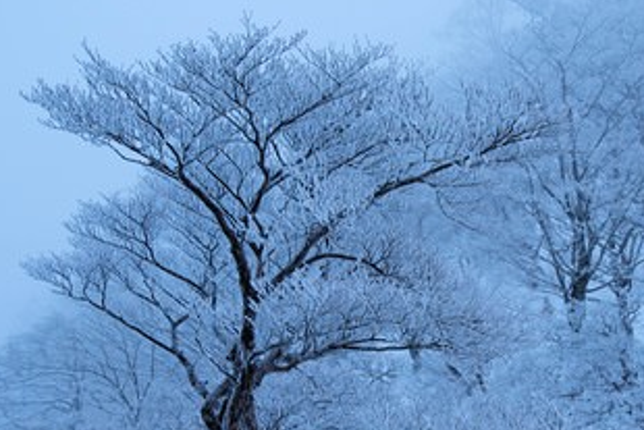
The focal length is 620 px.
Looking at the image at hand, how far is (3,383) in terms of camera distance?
15219mm

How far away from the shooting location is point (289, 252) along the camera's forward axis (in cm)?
457

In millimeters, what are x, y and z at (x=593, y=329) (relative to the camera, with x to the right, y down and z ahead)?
(4092, 1705, 8666)

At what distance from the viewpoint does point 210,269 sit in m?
5.75

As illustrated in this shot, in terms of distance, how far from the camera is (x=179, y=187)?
5708 millimetres

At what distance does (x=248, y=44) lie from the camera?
440 centimetres

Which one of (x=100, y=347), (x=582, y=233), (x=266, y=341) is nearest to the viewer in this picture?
(x=266, y=341)

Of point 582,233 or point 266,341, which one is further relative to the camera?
point 582,233

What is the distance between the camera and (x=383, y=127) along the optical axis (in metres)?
4.55

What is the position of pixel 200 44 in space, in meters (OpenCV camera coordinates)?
(-0.75, -1.10, 4.53)

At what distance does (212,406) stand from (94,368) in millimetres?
9579

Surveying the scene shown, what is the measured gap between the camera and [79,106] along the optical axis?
4.38m

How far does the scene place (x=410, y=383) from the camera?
923 centimetres

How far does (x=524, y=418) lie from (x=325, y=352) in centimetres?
158

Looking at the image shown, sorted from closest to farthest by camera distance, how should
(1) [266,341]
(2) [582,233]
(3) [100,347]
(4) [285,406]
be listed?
(1) [266,341] → (4) [285,406] → (2) [582,233] → (3) [100,347]

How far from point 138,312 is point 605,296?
859 centimetres

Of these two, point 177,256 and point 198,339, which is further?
point 177,256

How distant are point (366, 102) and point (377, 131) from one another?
8.5 inches

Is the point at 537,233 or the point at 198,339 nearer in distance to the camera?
the point at 198,339

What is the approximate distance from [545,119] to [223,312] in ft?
8.78

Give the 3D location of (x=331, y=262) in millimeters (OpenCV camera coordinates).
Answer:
(91, 381, 4918)

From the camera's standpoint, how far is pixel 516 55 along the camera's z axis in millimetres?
11380

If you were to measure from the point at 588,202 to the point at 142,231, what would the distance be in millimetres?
6861
